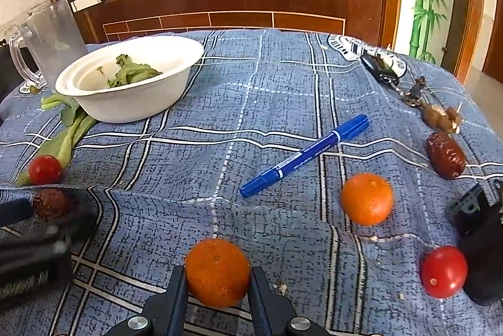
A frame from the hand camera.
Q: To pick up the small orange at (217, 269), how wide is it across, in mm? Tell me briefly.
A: Roughly 28 mm.
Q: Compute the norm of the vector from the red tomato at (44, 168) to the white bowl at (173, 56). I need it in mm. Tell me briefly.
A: It comes to 174 mm.
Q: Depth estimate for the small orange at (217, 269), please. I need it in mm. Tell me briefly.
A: It's about 108 mm away.
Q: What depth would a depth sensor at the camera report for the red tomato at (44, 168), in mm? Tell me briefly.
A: 188 mm, roughly.
